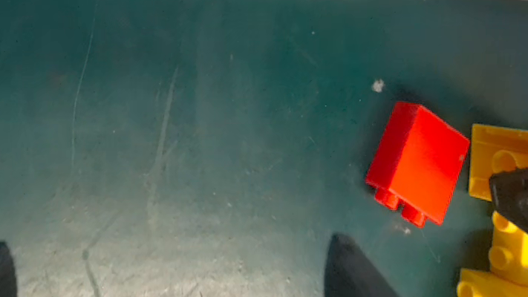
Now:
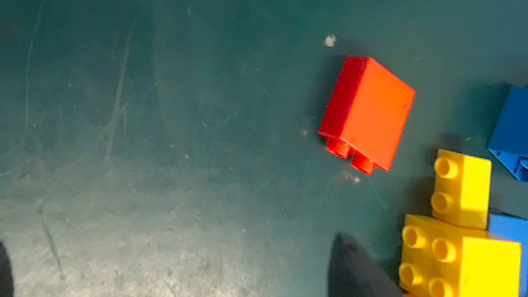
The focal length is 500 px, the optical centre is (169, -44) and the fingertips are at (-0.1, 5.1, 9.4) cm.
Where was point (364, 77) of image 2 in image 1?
[413, 124]
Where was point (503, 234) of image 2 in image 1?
out of view
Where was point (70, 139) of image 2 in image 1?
[114, 185]
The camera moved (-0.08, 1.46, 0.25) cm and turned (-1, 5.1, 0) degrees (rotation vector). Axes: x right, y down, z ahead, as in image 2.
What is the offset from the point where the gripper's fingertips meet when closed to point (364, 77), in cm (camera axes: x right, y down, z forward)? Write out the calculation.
Same point in image 1: (413, 124)
Lens distortion: small
Without the rotation = (413, 124) rotated by (1, -5.1, 0) degrees = (359, 108)
Parallax in y = 108 − 77 = 31 px
Pixels from centre = 108 − (-44) = 152 px
Depth = (focal length × move down − pixels from centre × move ahead) / parallax = (500 × 1.46 − 152 × 0.25) / 31 = (730 − 38) / 31 = 692 / 31 = 22.3 cm
Right of the camera ≈ 8.7 cm
Down from the camera ≈ 5.0 cm
Offset = (right, down, depth) − fingertips = (8.7, 5.0, 22.3) − (-0.1, 5.1, 9.4) = (8.8, -0.1, 12.9) cm
Would closing now pinch that exact spot? no
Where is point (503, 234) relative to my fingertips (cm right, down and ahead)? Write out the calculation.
Same point in image 1: out of view, so can't triangulate
Depth by eye ≈ 24.6 cm
Right of the camera ≈ 16.5 cm
Down from the camera ≈ 12.7 cm
Offset = (right, down, depth) − fingertips = (16.5, 12.7, 24.6) − (-0.1, 5.1, 9.4) = (16.6, 7.6, 15.2) cm
Would closing now pinch that exact spot? no
